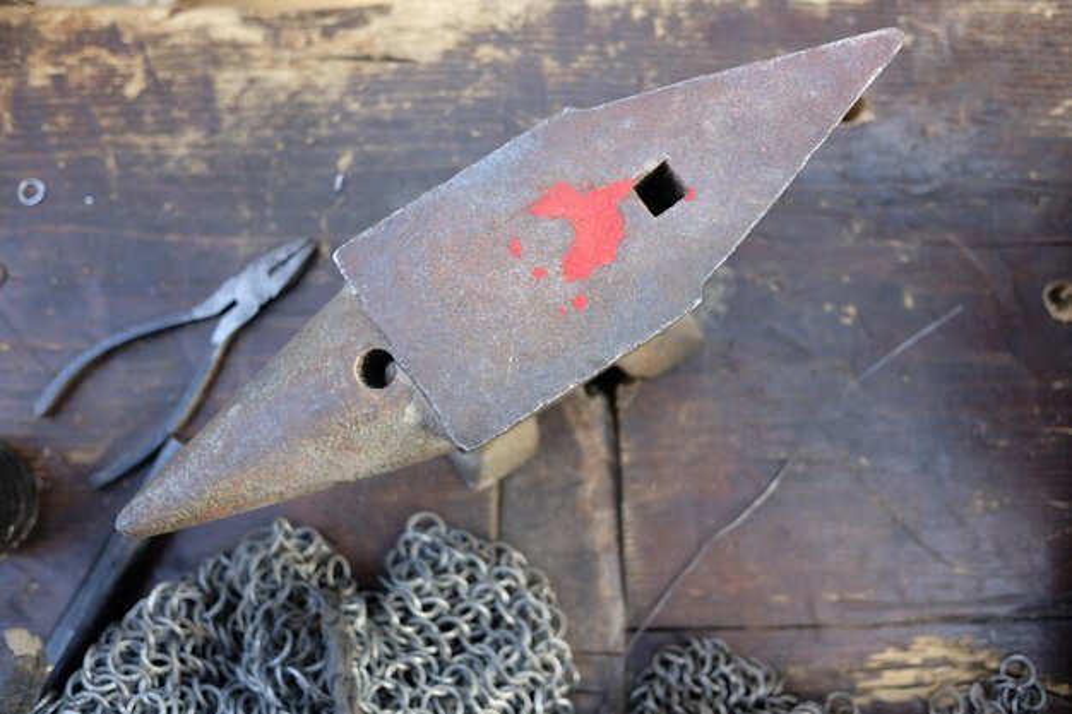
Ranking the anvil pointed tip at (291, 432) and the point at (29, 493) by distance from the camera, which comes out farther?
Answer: The point at (29, 493).
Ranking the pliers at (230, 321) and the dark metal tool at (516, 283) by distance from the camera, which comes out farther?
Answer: The pliers.
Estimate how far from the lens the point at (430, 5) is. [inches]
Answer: 33.5 inches.
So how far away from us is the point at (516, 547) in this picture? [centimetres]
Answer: 81.3 centimetres.
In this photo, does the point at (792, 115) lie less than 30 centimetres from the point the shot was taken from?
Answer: No.
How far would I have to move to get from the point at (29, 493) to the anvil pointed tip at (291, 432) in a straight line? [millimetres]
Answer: 188 millimetres.
